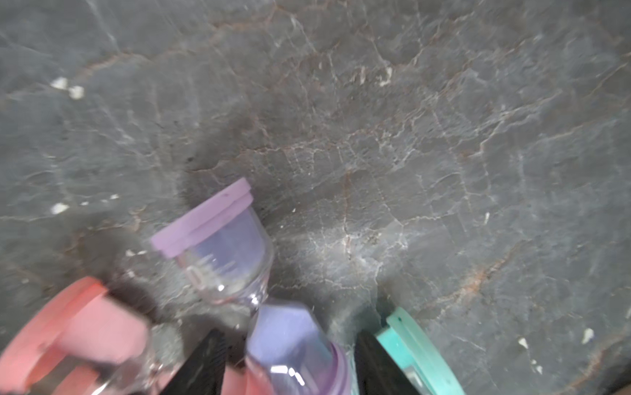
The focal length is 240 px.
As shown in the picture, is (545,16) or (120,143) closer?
(120,143)

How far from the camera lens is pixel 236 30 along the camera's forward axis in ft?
0.365

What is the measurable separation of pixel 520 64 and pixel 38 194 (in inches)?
9.84

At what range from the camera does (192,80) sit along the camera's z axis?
11.0 centimetres

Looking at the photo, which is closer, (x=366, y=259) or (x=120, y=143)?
(x=120, y=143)

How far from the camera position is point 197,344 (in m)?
0.126

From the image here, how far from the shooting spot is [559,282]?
16.5cm

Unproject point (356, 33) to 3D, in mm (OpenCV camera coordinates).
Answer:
(20, -74, 122)

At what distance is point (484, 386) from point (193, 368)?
0.613 feet

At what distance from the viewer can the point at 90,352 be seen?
9.5 cm

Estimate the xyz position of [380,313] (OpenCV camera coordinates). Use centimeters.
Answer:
(3.7, 6.3, 14.4)

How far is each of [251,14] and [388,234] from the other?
0.124m

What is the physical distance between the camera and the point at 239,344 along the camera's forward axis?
13.0 centimetres

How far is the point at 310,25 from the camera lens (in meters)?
0.117

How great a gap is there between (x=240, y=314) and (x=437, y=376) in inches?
3.75

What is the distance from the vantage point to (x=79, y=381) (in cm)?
9.7

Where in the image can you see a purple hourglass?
[264, 314]
